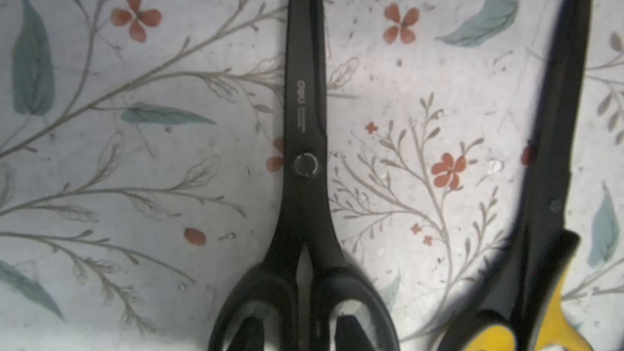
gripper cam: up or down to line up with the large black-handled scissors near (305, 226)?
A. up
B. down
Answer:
A. up
